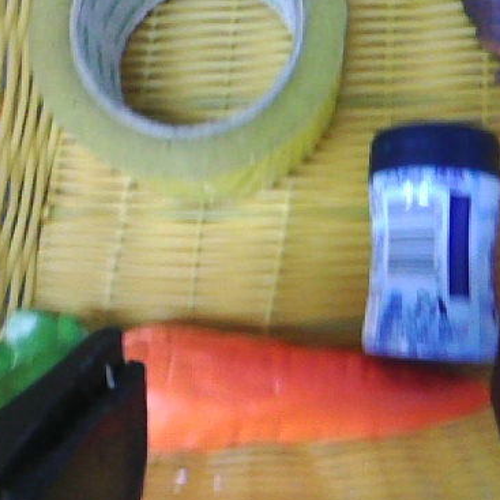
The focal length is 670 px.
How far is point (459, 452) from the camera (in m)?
0.23
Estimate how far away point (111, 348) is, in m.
0.10
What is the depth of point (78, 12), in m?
0.24
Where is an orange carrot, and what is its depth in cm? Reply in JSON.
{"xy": [294, 388], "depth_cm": 22.7}
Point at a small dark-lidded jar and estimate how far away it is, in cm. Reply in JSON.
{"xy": [432, 245], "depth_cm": 22.4}
